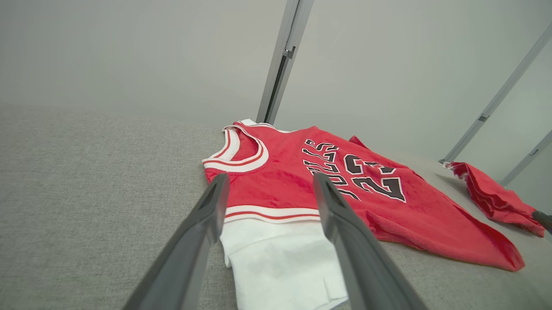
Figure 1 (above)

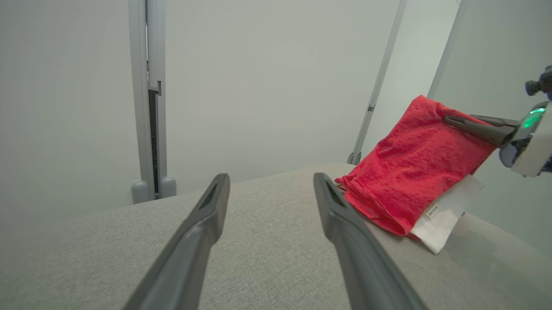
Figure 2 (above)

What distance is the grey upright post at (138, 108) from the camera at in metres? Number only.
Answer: 0.498
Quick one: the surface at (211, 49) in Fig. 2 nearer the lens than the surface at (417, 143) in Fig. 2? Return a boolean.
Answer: false
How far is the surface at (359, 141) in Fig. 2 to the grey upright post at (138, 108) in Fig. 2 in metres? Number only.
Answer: 1.071
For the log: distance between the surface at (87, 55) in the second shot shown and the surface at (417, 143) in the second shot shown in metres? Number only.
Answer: 0.634
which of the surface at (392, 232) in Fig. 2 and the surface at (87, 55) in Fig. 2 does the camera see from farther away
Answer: surface at (87, 55) in Fig. 2
